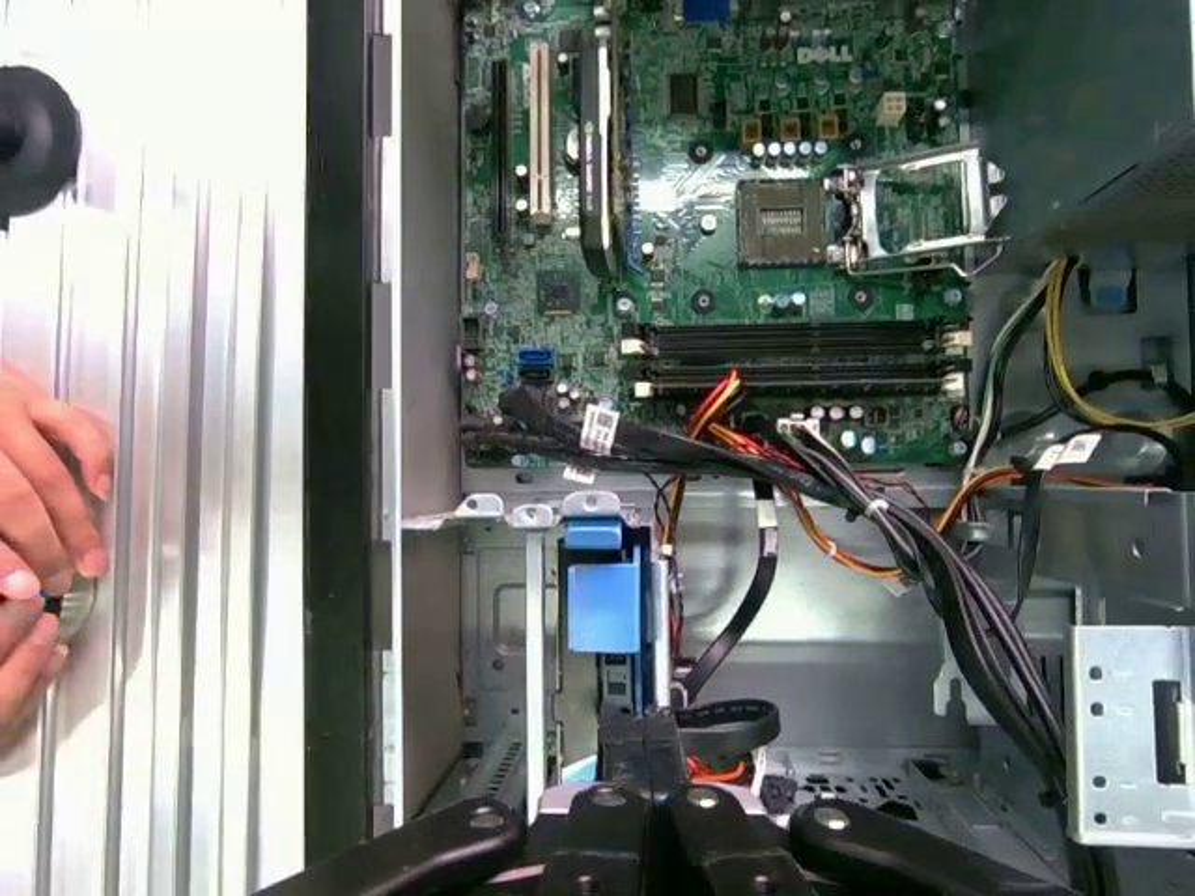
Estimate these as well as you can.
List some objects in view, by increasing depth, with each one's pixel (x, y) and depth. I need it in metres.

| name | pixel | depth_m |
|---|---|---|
| silver metal bracket | [1130, 719] | 0.203 |
| open metal computer case | [316, 626] | 0.209 |
| blue plastic latch | [592, 532] | 0.217 |
| blue plastic latch | [604, 611] | 0.220 |
| black memory slot | [596, 86] | 0.297 |
| silver metal bracket | [863, 252] | 0.351 |
| black memory slot | [736, 342] | 0.352 |
| black memory slot | [501, 174] | 0.361 |
| green motherboard | [652, 211] | 0.362 |

